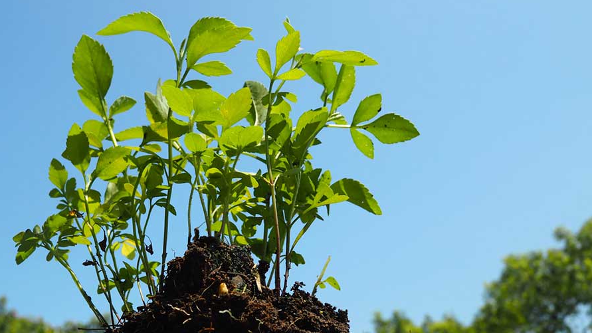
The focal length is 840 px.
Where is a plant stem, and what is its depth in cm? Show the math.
Pixel: (272, 193)
Edge pixels: (271, 78), (279, 294)
Size in the image = sqrt((279 - 271)**2 + (294 - 78)**2) = 216 px
Real size ~ 9.3 cm
Depth = focal length * real size / size in the image = 840 * 9.3 / 216 = 36.2 cm
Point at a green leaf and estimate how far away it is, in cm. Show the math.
Pixel: (138, 26)
Edge pixels: (100, 30), (166, 29)
Size in the image = sqrt((166 - 100)**2 + (30 - 29)**2) = 66 px
Real size ~ 2.8 cm
Depth = focal length * real size / size in the image = 840 * 2.8 / 66 = 35.6 cm
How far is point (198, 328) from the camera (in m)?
0.331
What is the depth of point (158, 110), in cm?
36.2
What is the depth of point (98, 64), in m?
0.366
